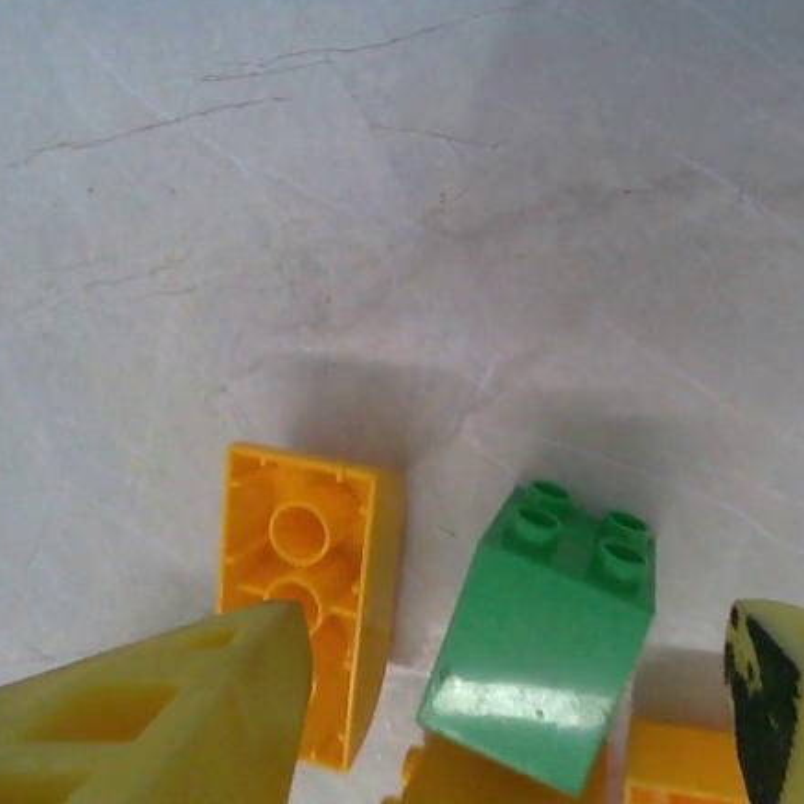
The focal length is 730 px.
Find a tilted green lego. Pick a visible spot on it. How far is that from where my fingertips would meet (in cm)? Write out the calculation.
Where the fingertips would meet: pixel (516, 637), depth ≈ 9.3 cm
Tilted green lego: pixel (551, 639), depth ≈ 12.2 cm
Ahead = object depth − fingertip depth = 12.2 − 9.3 = 2.9 cm
Right of the fingertips ≈ 0.6 cm
Down from the fingertips ≈ 1.1 cm
Total distance = √(ahead² + right² + down²) = √(2.9² + 0.6² + 1.1²) = 3.2 cm
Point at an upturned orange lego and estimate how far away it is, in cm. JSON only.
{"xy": [311, 584], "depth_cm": 14.1}
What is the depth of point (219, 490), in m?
0.17
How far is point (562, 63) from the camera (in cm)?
13.9
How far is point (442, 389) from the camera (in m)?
0.15
